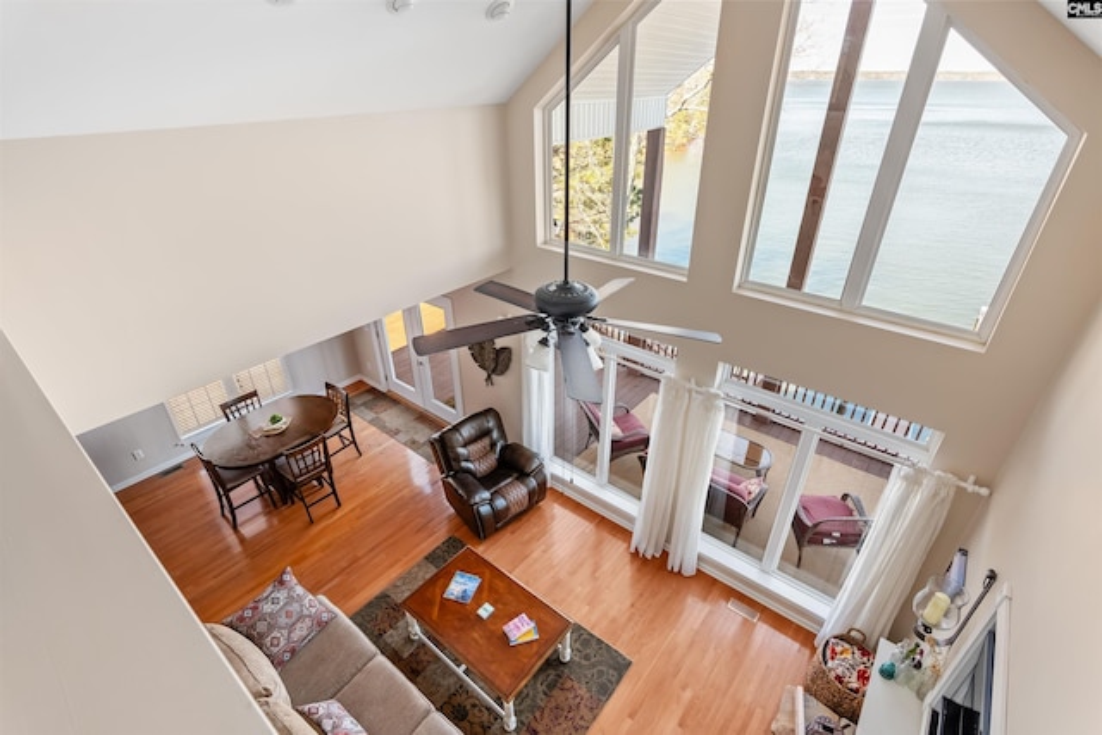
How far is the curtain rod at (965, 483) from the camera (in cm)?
330.9
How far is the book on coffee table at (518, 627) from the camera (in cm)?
393.8
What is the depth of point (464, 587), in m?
4.299
